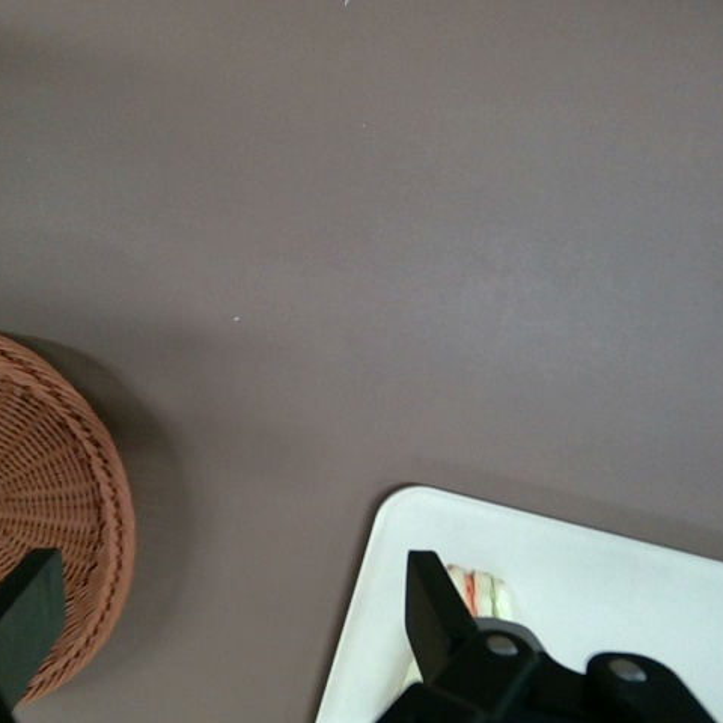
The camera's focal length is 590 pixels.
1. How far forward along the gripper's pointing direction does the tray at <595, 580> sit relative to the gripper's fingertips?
Around 260mm.
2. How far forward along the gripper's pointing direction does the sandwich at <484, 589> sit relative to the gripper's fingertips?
Around 262mm.
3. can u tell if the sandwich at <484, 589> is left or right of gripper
Right.
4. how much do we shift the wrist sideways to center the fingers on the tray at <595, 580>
Right: 254mm.
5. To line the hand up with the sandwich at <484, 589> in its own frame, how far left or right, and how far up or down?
Right: 169mm; down: 164mm.
